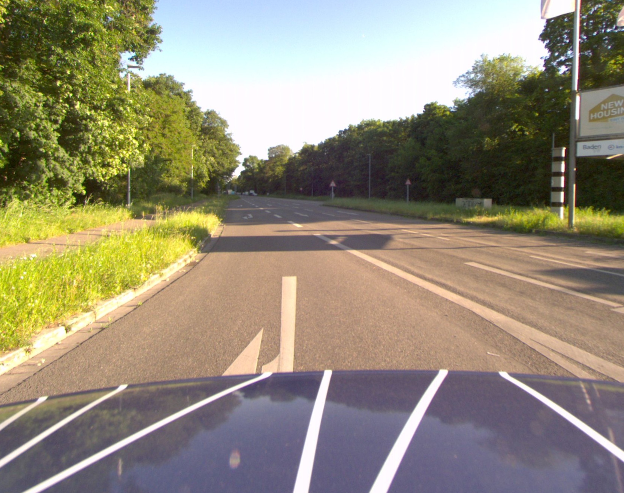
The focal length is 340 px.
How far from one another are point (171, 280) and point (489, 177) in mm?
35445

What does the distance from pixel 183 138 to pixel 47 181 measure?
3287cm

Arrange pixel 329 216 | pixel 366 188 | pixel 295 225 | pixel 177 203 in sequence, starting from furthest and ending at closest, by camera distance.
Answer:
pixel 366 188
pixel 177 203
pixel 329 216
pixel 295 225

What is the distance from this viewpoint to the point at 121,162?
1766 centimetres

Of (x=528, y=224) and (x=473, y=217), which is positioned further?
(x=473, y=217)

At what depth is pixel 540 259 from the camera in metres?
7.88

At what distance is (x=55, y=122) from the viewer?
13514 millimetres

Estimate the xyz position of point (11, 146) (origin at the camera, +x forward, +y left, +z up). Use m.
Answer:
(12.87, 11.10, 3.78)

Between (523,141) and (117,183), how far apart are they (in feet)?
120

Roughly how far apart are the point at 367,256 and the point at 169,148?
136 ft

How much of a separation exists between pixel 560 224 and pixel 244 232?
12.1 m

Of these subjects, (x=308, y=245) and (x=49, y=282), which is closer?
(x=49, y=282)

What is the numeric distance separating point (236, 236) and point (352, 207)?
699 inches

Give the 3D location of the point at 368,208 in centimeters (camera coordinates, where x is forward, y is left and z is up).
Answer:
(2607, -450, 297)

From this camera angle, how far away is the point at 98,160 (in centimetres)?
1539

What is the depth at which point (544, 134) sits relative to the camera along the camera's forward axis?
30.7 meters

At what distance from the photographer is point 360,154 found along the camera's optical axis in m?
64.6

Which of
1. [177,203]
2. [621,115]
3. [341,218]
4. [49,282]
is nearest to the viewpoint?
[49,282]

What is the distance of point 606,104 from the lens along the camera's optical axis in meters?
9.47

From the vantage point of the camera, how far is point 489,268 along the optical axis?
7.27 meters

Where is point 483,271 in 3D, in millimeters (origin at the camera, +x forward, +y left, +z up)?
(6962, -3557, -489)

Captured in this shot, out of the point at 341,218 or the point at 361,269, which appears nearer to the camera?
the point at 361,269

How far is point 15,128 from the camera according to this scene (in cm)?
1184
